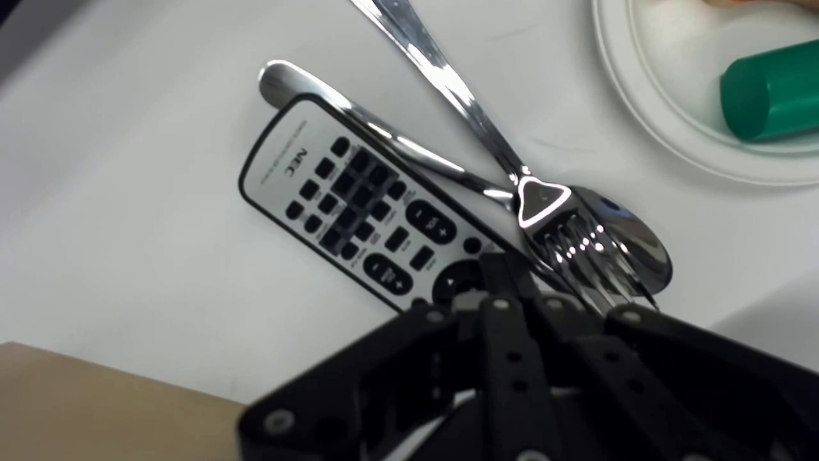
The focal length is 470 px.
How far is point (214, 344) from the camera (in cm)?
21.6
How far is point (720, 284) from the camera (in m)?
0.200
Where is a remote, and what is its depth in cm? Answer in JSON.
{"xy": [331, 184], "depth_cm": 16.5}
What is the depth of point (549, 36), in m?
0.178
